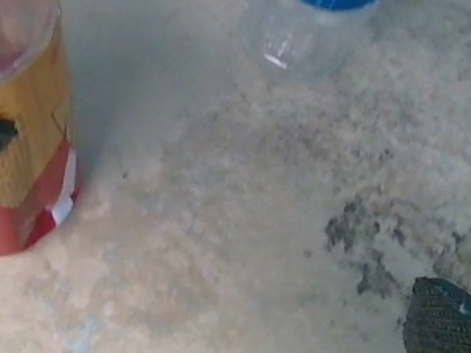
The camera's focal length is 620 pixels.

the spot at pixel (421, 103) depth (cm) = 37
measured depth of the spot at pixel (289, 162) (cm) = 34
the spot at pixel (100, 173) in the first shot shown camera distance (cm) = 32
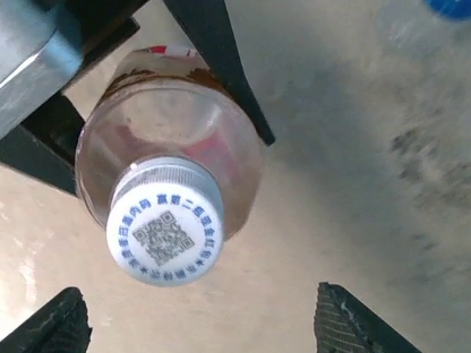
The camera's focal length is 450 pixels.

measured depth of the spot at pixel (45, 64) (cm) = 9
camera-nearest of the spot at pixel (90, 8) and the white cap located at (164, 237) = white cap located at (164, 237)
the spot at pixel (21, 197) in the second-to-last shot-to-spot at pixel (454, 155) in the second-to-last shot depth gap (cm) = 11
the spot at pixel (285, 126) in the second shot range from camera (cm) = 40
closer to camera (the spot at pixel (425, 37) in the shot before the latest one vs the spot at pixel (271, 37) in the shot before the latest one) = spot at pixel (271, 37) in the shot before the latest one
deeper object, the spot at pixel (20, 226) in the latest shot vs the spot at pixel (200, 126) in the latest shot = spot at pixel (20, 226) in the latest shot
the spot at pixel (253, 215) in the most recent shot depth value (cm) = 38
